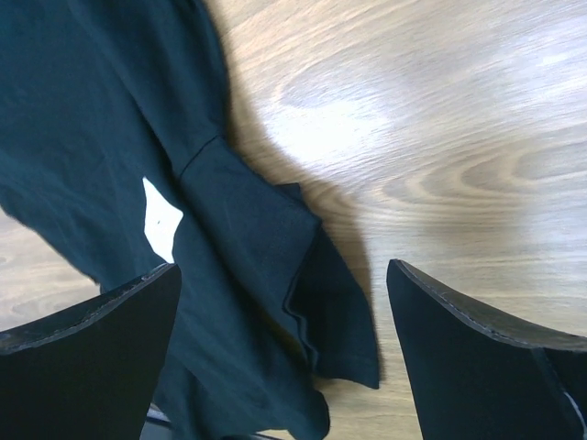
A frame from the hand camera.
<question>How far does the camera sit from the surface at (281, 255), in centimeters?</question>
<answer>around 20.5 centimeters</answer>
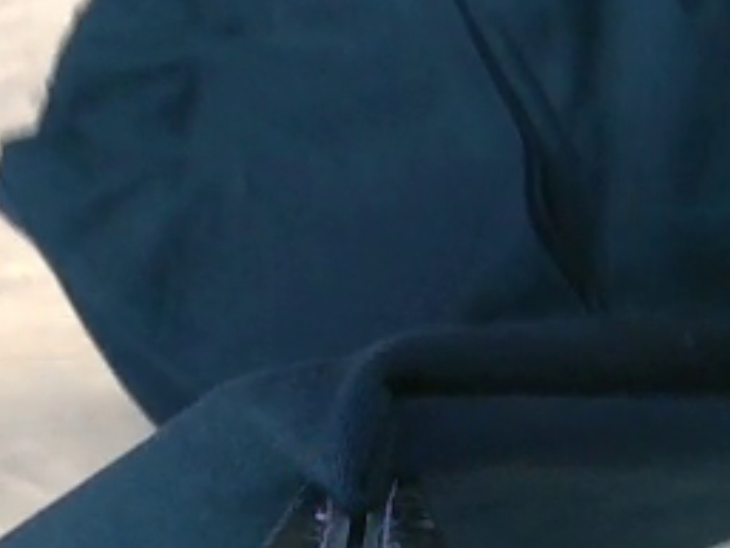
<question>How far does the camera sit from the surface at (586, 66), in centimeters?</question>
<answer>around 31.2 centimeters</answer>
